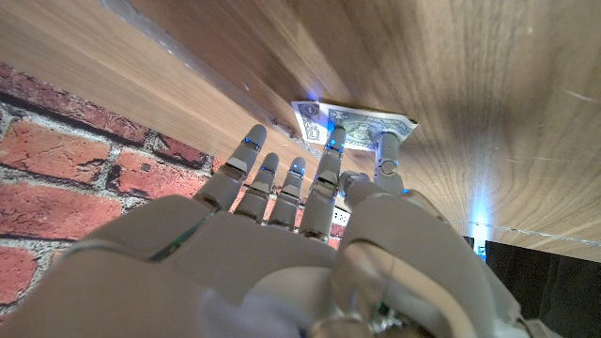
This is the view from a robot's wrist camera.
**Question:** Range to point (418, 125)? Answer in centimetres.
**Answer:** Point (418, 125) sits 14.1 centimetres from the camera.

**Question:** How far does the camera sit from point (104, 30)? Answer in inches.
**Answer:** Point (104, 30) is at a depth of 5.2 inches.

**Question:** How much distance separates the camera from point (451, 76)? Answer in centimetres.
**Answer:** From where the picture was taken, point (451, 76) is about 9.8 centimetres away.

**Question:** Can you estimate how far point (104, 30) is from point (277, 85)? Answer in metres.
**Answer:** As the crow flies, point (277, 85) to point (104, 30) is 0.112 metres.

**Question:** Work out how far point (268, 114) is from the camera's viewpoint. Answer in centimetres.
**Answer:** The distance from the camera to point (268, 114) is 18.1 centimetres.

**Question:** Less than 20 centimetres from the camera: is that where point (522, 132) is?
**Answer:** Yes.

